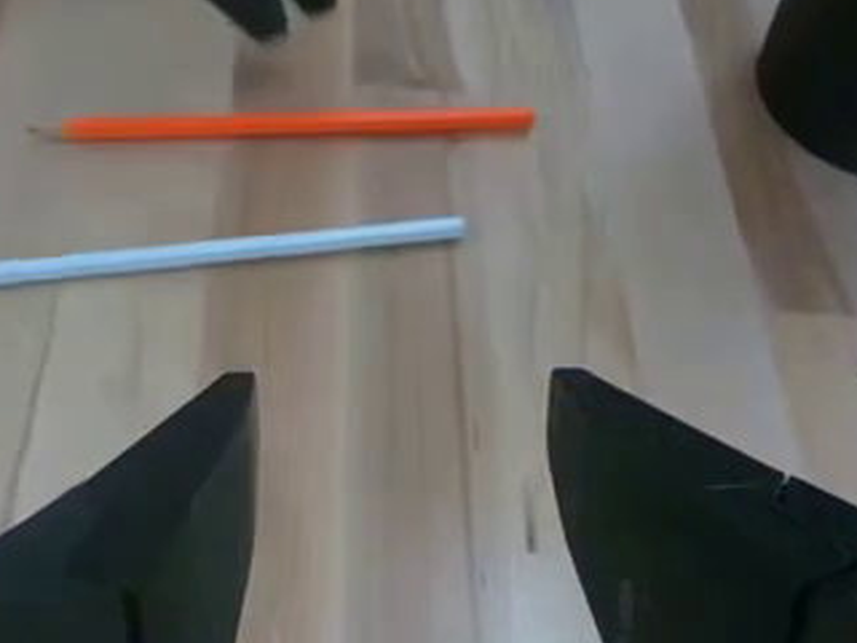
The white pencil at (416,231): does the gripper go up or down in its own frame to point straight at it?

Down

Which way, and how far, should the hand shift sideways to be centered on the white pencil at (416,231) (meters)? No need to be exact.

Right 0.02 meters

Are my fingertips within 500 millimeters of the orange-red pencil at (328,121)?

Yes

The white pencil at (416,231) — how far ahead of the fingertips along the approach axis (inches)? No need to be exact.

7 inches

